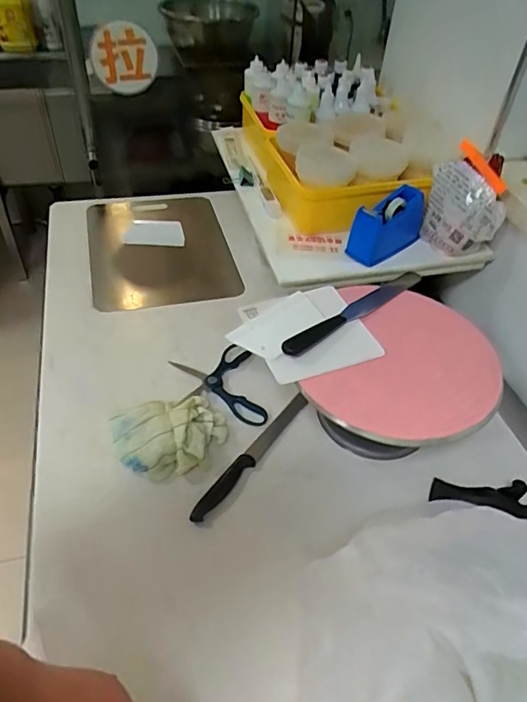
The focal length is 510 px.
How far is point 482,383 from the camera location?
666 mm

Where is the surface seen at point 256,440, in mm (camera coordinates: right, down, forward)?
(-10, 133, 754)

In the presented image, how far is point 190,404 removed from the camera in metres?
0.755

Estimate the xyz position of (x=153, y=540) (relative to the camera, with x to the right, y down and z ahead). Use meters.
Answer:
(-0.140, 0.243, 0.646)

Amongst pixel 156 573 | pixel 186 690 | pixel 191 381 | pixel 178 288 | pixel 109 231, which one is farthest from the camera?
pixel 109 231

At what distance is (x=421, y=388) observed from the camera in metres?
0.668

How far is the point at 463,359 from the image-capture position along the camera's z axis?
0.689 meters

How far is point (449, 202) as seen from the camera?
0.842 m

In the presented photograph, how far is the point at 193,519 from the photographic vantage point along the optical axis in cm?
66.0

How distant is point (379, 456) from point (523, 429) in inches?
9.62

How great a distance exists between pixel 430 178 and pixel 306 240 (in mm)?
250

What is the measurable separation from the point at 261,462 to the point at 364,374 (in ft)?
0.632

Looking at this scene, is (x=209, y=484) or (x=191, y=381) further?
(x=191, y=381)

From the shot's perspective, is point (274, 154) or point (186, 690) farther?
point (274, 154)

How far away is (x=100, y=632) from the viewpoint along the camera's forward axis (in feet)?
1.879

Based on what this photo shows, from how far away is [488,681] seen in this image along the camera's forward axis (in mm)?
427

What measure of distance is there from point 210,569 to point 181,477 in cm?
12.7

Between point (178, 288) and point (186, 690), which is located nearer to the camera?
point (186, 690)

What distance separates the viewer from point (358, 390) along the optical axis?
0.670 meters

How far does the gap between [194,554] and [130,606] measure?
0.093 metres

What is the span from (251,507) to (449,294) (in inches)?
23.15

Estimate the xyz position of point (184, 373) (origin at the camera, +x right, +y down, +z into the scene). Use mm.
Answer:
(-130, 37, 825)

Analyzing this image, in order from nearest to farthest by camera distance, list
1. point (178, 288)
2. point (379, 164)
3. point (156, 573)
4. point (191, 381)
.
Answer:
point (156, 573)
point (191, 381)
point (379, 164)
point (178, 288)
